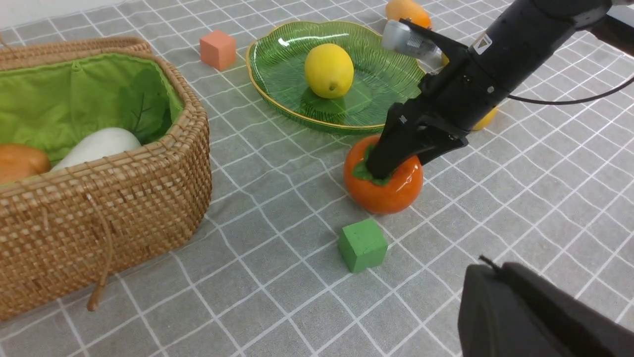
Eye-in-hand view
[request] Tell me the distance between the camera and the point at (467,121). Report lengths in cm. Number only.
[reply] 41.3
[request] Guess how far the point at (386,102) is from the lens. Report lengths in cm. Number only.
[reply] 65.0
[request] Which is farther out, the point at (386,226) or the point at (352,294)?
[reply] point at (386,226)
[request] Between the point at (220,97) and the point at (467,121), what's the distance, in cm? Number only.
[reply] 34.3
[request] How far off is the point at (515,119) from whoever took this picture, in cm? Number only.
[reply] 66.8
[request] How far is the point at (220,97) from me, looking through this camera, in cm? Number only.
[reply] 61.3
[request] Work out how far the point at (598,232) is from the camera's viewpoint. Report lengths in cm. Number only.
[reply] 53.1
